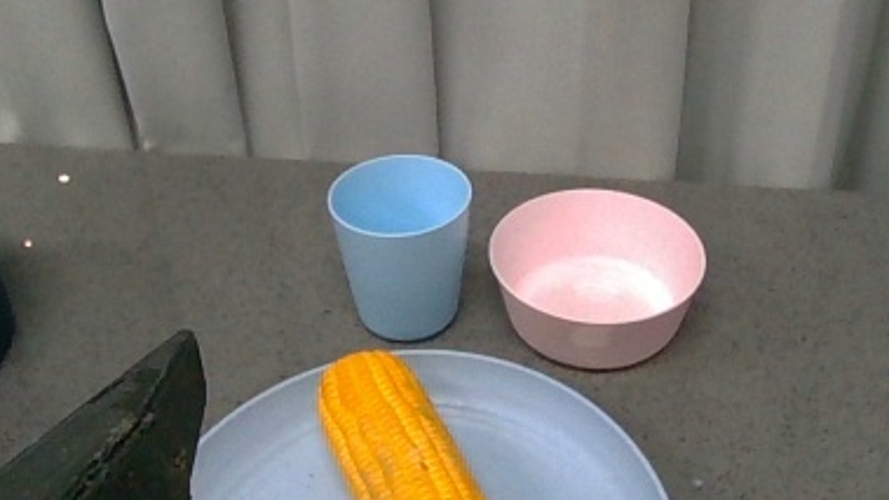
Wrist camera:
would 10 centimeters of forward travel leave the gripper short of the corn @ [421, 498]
Yep
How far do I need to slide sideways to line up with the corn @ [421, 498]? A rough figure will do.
Left by 4 centimeters
